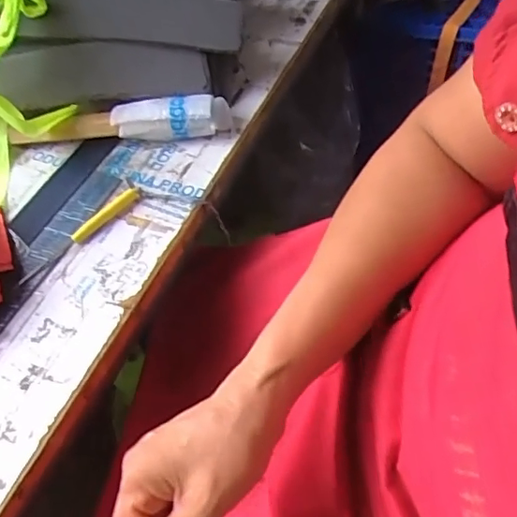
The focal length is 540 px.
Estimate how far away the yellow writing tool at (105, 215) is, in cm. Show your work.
Opposite edges: (72, 240), (139, 189)
Real size across the line of sight ~ 7.9 cm
Size in pixels = sqrt((139 - 72)**2 + (240 - 189)**2) = 84 px
Distance = focal length * real size / size in pixels = 540 * 7.9 / 84 = 50.8 cm
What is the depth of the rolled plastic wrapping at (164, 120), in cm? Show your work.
Opposite edges: (110, 124), (231, 113)
Real size across the line of sight ~ 12.6 cm
Size in pixels = sqrt((231 - 110)**2 + (124 - 113)**2) = 121 px
Distance = focal length * real size / size in pixels = 540 * 12.6 / 121 = 56.2 cm
